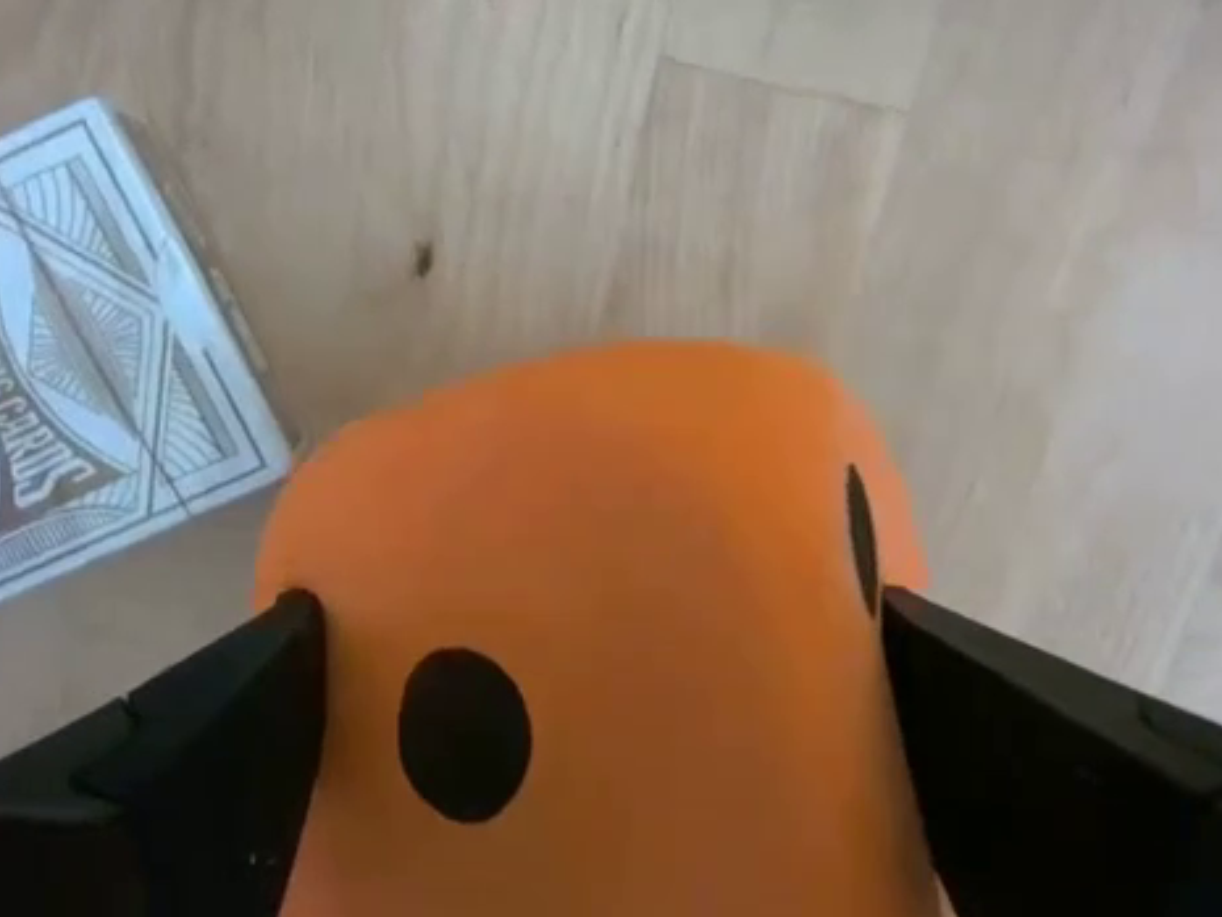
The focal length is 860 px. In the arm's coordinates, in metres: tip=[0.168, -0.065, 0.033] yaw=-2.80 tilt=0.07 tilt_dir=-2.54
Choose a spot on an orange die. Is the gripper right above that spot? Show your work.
Orange die: at (587, 631)
Spot straight below the gripper: (594, 623)
Gap right in the picture ≈ -0.004 m
Gap up in the picture ≈ 0.010 m
Picture right, in the arm's axes = (cos(yaw), sin(yaw)) = (cos(-2.80), sin(-2.80)) = (-0.942, -0.335)
Picture up, in the arm's axes = (-sin(yaw), cos(yaw)) = (0.335, -0.942)
Move = gap right × picture right + gap up × picture up = -0.004 × (-0.942, -0.335) + 0.010 × (0.335, -0.942) = (0.007, -0.008) m
New position = tip + move = (0.168, -0.065) + (0.007, -0.008) = (0.175, -0.073) m
Distance to move = √(0.007² + (-0.008)²) = 0.011 m
Lined up (within 0.02 m)? 0.011 < 0.02, so yes
